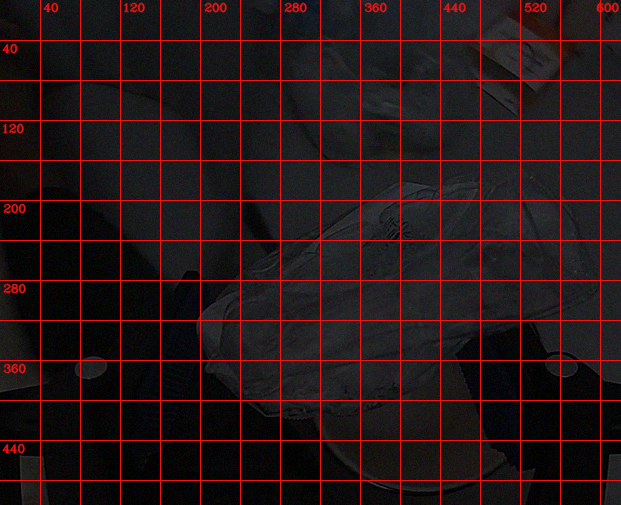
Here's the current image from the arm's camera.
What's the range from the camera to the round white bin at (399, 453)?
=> approximately 0.584 meters
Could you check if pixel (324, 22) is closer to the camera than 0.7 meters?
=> no
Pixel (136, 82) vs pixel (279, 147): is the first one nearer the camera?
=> yes
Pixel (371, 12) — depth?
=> approximately 0.948 meters
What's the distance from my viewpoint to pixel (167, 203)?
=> approximately 0.478 meters
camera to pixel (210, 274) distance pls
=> approximately 0.471 meters
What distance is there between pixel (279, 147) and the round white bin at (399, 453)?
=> approximately 0.700 meters
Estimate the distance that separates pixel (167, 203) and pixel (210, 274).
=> approximately 0.090 meters
